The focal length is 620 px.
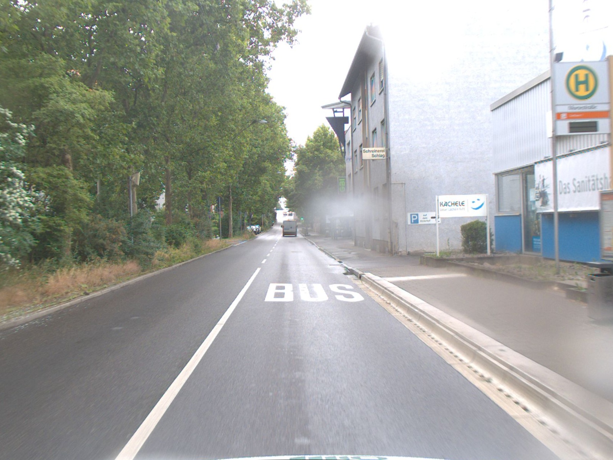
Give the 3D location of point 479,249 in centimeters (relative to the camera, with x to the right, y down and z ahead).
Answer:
(612, 65, 2184)

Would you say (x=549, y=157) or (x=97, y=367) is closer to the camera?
(x=97, y=367)

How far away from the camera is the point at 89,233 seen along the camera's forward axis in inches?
692

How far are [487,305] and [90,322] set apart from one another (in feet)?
21.4

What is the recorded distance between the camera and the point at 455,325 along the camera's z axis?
27.9 ft

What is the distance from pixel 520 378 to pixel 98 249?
14.2 m

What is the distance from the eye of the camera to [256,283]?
16.6 m

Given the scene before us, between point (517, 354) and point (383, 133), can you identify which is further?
point (383, 133)

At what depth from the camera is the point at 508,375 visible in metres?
6.19

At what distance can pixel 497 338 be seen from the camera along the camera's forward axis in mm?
7444

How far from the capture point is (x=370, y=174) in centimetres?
3456

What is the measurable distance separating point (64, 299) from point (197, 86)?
1639 centimetres

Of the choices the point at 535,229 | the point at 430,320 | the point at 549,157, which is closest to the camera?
the point at 430,320

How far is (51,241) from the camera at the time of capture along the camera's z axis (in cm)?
1491

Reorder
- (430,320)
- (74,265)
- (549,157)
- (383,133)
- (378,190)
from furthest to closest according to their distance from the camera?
1. (378,190)
2. (383,133)
3. (549,157)
4. (74,265)
5. (430,320)

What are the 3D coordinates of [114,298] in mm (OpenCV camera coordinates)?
(-4288, 1469, 13846)

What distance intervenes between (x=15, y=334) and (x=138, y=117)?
15.1m

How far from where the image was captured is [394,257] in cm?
2621

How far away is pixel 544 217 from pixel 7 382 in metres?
18.8

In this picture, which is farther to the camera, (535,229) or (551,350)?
(535,229)

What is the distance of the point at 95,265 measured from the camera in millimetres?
15882

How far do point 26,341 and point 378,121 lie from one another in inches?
968

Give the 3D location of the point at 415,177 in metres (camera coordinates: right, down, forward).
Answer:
(4.88, -2.26, 27.78)
